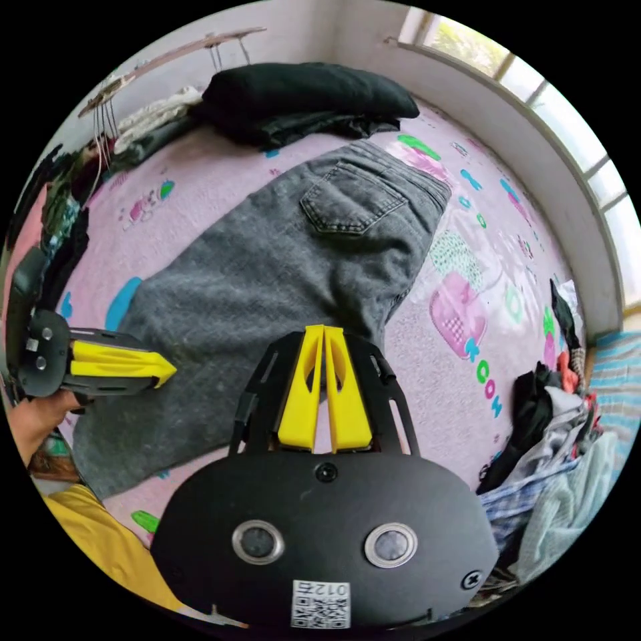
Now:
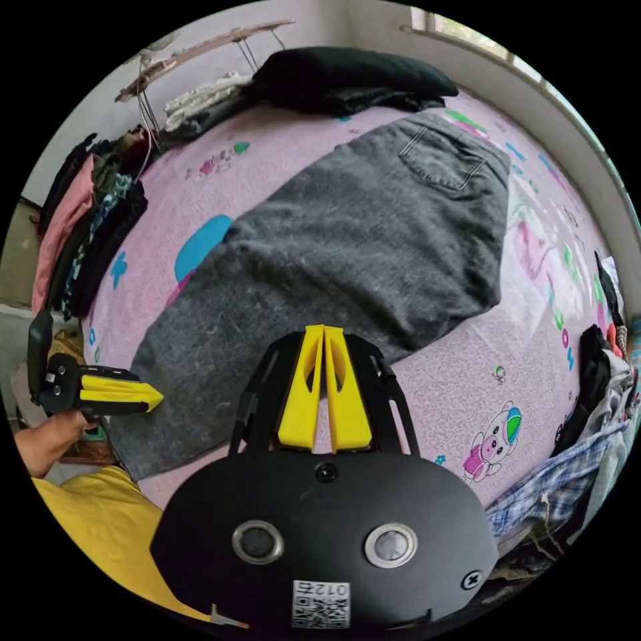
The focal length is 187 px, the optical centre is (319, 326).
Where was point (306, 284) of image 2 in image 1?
[194, 361]
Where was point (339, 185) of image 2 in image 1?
[229, 254]
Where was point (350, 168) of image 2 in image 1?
[245, 231]
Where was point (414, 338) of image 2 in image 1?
hidden
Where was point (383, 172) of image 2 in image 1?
[277, 233]
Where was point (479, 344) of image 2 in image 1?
hidden
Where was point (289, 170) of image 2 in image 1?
[195, 228]
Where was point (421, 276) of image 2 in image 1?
hidden
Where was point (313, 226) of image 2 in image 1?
[201, 303]
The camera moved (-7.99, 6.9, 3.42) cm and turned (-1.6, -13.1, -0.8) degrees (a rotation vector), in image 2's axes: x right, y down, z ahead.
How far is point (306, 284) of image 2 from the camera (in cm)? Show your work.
In image 1: (194, 361)
Lens distortion: too large to triangulate
Depth ≈ 16.6 cm
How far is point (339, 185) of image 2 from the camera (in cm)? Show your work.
In image 1: (229, 254)
Lens distortion: too large to triangulate
Depth ≈ 17.8 cm
